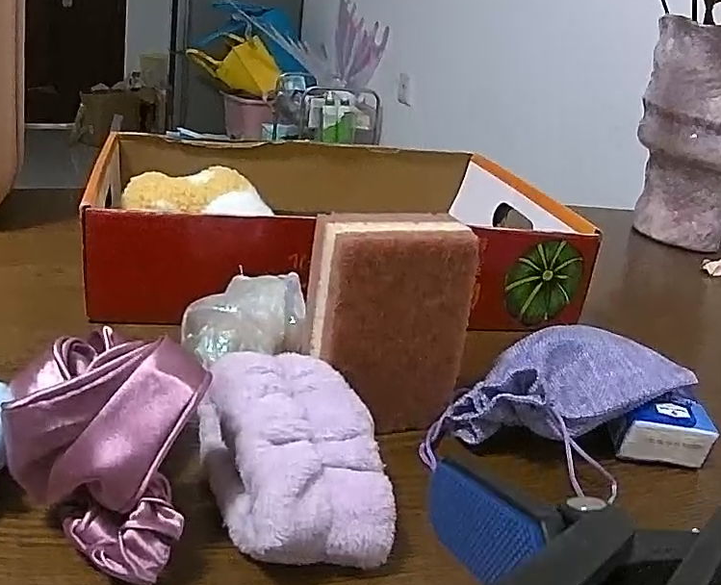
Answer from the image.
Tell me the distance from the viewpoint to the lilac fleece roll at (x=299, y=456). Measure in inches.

about 9.9 in

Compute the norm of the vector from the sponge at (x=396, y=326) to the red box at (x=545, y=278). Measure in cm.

about 18.0 cm

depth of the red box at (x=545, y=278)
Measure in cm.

about 46.2 cm

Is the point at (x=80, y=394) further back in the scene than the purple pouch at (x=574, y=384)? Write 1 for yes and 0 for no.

0

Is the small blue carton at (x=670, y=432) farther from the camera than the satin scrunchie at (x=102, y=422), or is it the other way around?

the small blue carton

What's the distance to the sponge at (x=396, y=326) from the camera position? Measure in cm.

about 31.8 cm

